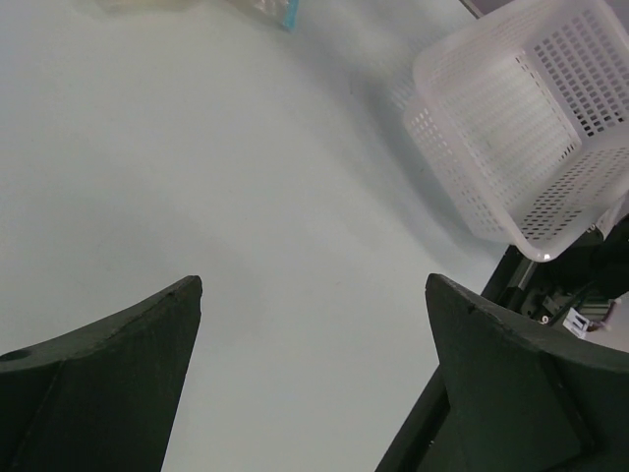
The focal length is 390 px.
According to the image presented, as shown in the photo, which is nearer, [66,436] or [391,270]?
[66,436]

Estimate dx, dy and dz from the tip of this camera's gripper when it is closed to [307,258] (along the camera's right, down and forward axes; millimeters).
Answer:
(-10, 4, 284)

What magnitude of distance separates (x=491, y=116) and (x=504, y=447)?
553 mm

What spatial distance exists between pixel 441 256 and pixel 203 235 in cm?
29.2

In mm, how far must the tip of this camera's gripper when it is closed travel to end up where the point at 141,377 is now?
70

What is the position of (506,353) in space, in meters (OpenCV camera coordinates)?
(0.044, 0.026, 0.088)

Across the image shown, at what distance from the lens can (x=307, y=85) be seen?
0.469 meters

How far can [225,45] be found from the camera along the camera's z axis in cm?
44.4

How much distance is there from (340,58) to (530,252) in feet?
1.069

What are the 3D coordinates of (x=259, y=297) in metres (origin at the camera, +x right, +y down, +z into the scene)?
(-0.062, 0.062, 0.410)

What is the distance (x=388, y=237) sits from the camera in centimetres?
47.0

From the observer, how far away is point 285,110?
0.454m

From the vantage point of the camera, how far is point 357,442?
0.417m

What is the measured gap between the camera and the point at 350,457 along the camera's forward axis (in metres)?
0.411

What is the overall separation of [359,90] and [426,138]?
0.353 ft

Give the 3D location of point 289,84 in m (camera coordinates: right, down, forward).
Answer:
(-0.034, -0.187, 0.462)

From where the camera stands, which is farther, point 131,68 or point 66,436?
point 131,68

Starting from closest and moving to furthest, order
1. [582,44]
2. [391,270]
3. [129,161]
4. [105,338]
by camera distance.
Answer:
[105,338] → [129,161] → [391,270] → [582,44]

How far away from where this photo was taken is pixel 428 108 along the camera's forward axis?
0.400 metres

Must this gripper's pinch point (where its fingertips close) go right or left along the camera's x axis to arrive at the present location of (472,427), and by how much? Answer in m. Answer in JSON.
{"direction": "right", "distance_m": 0.046}

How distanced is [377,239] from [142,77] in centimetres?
31.9

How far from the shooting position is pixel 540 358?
7.6 centimetres

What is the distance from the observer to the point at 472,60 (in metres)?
0.497

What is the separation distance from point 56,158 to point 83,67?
102mm

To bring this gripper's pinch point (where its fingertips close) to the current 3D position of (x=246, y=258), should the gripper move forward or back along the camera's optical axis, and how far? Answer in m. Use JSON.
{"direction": "forward", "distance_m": 0.262}

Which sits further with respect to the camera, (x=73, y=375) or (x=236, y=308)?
(x=236, y=308)

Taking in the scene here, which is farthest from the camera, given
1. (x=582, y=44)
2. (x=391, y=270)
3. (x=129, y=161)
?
(x=582, y=44)
